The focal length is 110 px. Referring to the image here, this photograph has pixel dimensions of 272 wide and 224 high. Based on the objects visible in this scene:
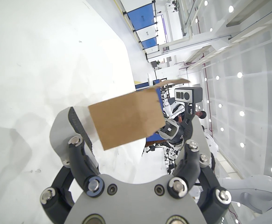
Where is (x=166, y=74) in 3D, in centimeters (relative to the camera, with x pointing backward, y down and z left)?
(-634.0, -213.1, -171.6)

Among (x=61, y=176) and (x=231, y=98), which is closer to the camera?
(x=61, y=176)

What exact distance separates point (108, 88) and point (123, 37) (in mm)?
3349

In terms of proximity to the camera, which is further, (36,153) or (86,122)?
(86,122)

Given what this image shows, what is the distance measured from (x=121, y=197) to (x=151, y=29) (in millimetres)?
5559

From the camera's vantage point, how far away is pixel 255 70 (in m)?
3.403

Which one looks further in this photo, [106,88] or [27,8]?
[106,88]

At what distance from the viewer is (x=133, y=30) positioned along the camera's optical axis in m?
4.327

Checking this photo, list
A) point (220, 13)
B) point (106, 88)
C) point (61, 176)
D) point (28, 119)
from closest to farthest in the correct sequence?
point (61, 176)
point (28, 119)
point (106, 88)
point (220, 13)

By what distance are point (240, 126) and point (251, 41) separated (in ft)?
10.477

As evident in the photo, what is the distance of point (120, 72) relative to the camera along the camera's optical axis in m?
0.472

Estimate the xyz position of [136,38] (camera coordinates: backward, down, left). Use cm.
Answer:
(-470.7, -317.0, -5.1)

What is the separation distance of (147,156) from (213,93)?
5.018 m

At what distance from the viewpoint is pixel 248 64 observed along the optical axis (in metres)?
3.605

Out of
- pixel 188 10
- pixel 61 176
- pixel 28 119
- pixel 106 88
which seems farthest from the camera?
pixel 188 10

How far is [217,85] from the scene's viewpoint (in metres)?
5.382

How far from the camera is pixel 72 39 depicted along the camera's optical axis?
0.221 meters

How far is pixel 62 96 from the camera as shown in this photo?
178 millimetres

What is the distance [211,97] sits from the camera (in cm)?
595.5

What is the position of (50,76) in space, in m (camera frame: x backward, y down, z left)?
(-0.162, -0.053, 0.130)

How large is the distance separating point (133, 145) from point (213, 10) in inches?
243.72

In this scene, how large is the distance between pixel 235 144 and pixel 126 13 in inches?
271.55

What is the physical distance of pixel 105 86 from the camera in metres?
0.327
